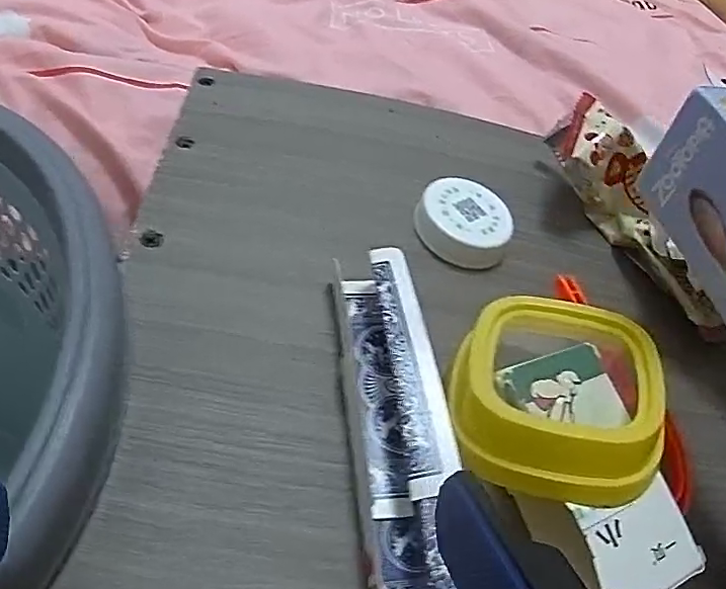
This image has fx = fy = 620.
- viewer distance to point <72, 448>: 138 mm
- camera proximity point <281, 260> vs point <427, 51>: point <281, 260>
- point <72, 448> → point <427, 51> length: 448 mm
- point <211, 259> camera range: 212 mm
